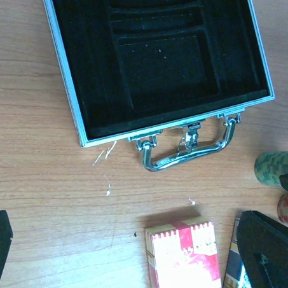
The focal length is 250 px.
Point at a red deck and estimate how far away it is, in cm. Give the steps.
Pixel: (185, 253)
Edge pixels: (148, 260), (217, 251)
Span in the image = √((217 − 148)² + (260 − 251)²) = 70 px
Real span ≈ 6.8 cm
Distance from the camera = focal length × real span ÷ span in the image = 250 × 6.8 ÷ 70 = 24.3 cm
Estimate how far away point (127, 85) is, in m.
0.226
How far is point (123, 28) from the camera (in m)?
0.237
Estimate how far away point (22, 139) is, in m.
0.217
